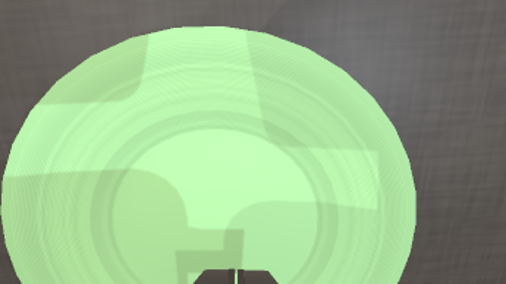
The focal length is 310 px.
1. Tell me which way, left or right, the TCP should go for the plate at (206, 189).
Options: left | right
left
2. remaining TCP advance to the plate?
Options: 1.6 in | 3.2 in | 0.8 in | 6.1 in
0.8 in
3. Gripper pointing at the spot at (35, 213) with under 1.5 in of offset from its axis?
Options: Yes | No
No
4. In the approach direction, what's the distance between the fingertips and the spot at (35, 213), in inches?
0.3 in.
